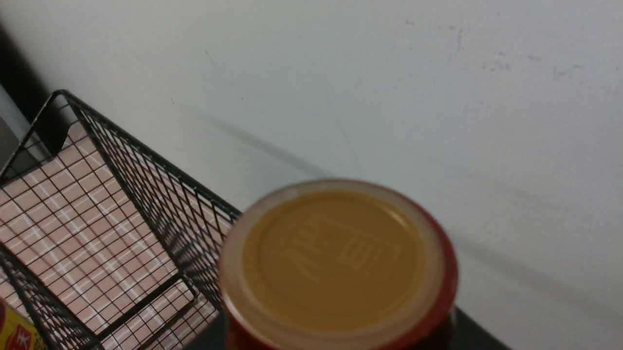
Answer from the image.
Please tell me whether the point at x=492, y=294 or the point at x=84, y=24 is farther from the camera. The point at x=84, y=24
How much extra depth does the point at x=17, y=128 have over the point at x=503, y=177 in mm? 613 millimetres
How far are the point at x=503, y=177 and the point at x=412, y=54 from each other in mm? 66 millimetres
